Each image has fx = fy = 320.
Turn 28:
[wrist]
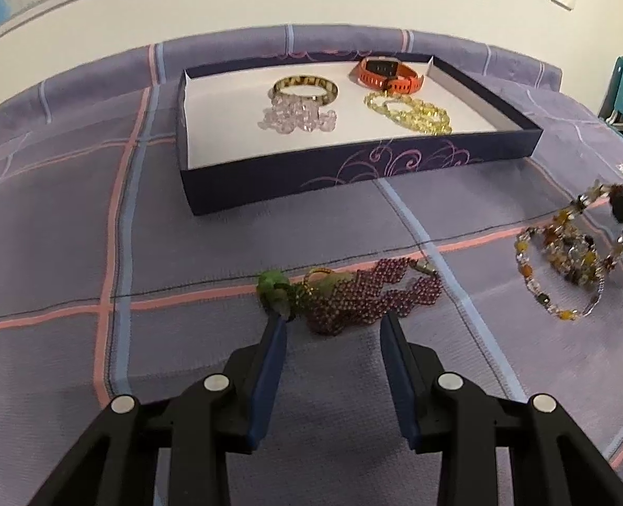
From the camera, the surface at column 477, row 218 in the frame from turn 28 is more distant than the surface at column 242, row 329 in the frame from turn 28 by 2.1 in.
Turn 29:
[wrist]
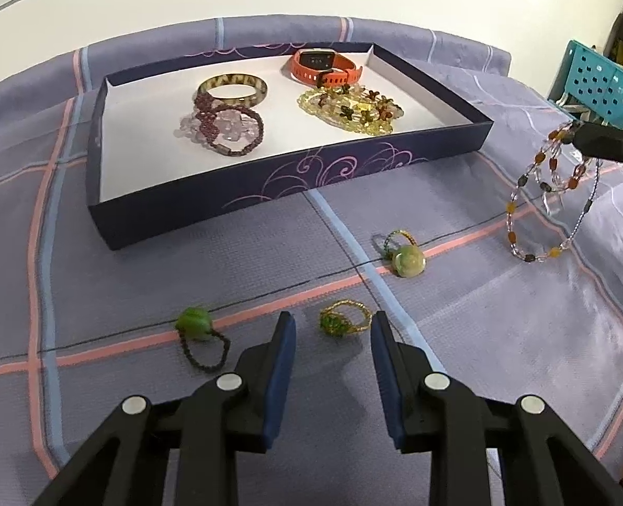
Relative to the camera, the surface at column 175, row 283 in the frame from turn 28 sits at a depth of 5.8 in.
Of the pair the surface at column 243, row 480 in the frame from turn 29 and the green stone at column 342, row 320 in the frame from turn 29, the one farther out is the green stone at column 342, row 320 in the frame from turn 29.
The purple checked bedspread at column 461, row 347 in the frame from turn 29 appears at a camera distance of 5.4 in.
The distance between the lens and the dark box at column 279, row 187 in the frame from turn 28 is 7.2 in.
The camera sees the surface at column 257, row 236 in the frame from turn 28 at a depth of 6.7 in.
